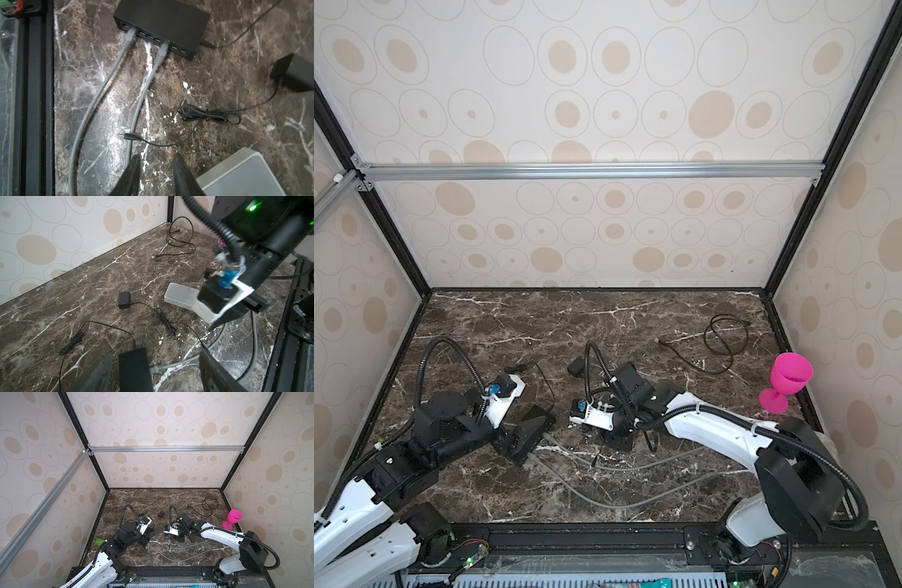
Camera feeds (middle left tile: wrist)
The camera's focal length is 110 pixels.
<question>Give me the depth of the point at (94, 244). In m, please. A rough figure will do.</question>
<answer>0.55 m.</answer>
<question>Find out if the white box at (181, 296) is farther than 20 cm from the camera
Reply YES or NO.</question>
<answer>YES.</answer>
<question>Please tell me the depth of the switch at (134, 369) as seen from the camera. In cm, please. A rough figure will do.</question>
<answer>24 cm.</answer>
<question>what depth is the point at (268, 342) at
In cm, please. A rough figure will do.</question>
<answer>29 cm.</answer>
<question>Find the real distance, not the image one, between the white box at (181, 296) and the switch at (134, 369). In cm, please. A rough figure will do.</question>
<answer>23 cm.</answer>
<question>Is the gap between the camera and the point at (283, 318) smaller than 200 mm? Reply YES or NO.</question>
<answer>NO.</answer>
